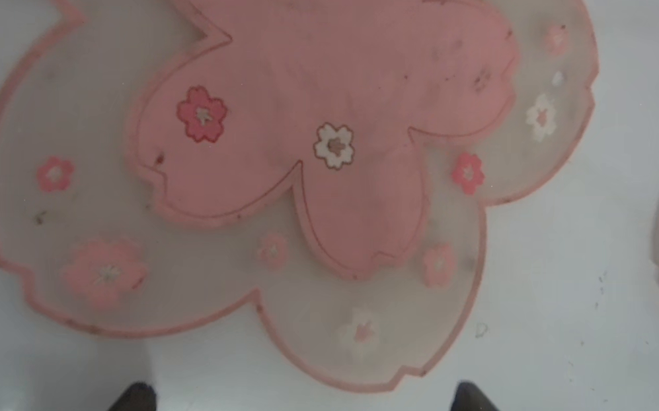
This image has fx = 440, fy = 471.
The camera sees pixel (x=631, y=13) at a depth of 13.6 cm.
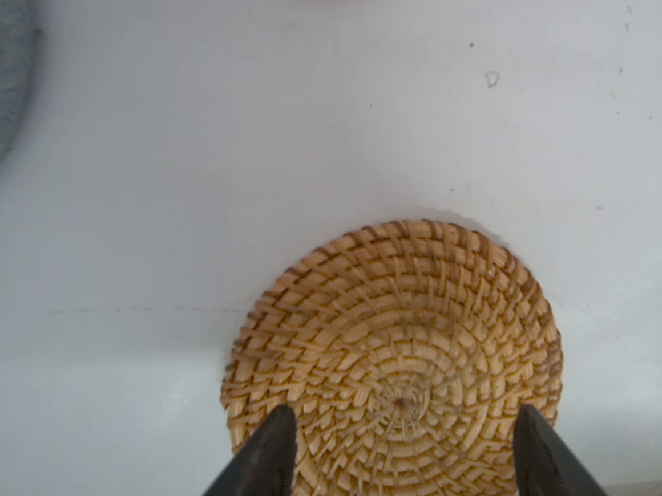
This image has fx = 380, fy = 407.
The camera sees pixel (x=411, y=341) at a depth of 11.9 cm.
